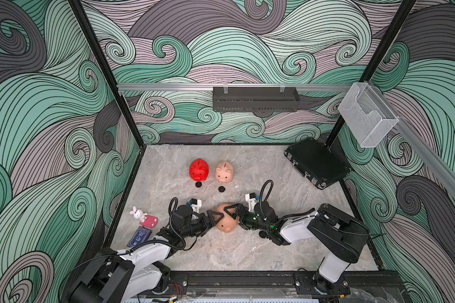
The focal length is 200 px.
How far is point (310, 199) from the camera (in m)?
0.99
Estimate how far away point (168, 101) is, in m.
1.06
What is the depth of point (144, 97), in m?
1.04
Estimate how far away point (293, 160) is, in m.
1.11
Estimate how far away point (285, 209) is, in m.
0.95
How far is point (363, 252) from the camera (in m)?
0.83
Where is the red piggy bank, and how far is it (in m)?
(199, 169), 0.994 m
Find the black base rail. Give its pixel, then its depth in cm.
(281, 283), 76.0 cm
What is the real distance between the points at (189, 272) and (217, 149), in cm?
67.9
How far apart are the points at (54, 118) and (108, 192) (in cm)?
42.0
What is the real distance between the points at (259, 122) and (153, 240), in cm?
86.1
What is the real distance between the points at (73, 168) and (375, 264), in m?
1.24
